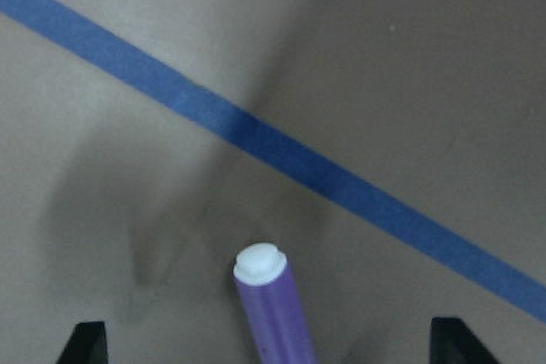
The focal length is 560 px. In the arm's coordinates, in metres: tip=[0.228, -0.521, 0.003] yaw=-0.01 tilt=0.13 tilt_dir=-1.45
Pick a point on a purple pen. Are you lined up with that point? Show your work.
Purple pen: at (262, 271)
Spot straight below the gripper: (265, 333)
Error right in the picture ≈ -0.001 m
Error up in the picture ≈ 0.020 m
Picture right, in the arm's axes = (cos(yaw), sin(yaw)) = (cos(-0.01), sin(-0.01)) = (1.000, -0.010)
Picture up, in the arm's axes = (-sin(yaw), cos(yaw)) = (0.010, 1.000)
Move = error right × picture right + error up × picture up = -0.001 × (1.000, -0.010) + 0.020 × (0.010, 1.000) = (-0.001, 0.020) m
Goal = tip + move = (0.228, -0.521) + (-0.001, 0.020) = (0.227, -0.501) m
Distance to move = √((-0.001)² + 0.020²) = 0.02002 m
Lined up (within 0.02 m)? 0.02002 ≥ 0.02, so no
